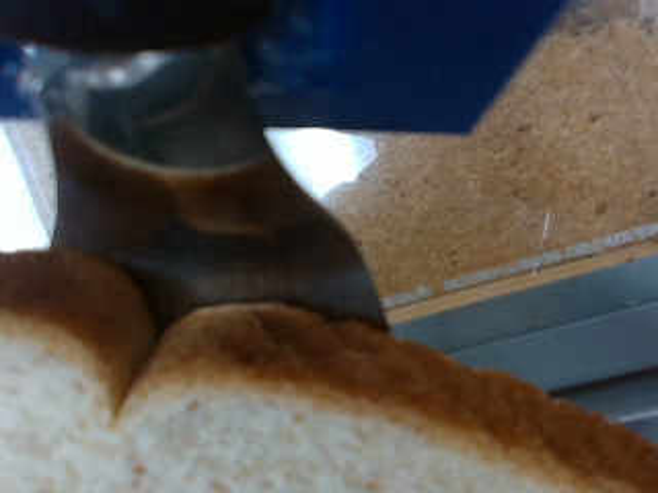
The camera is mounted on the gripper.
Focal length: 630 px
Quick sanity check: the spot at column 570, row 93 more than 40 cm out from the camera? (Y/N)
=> N
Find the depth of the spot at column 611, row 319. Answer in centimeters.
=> Close to 13.8 cm.
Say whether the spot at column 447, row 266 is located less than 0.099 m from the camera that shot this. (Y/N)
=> N
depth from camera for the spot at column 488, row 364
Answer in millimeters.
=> It's 143 mm away.
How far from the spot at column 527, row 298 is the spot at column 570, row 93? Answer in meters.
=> Roughly 0.079 m.
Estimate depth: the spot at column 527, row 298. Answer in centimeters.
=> The camera is 14.3 cm from the spot at column 527, row 298.
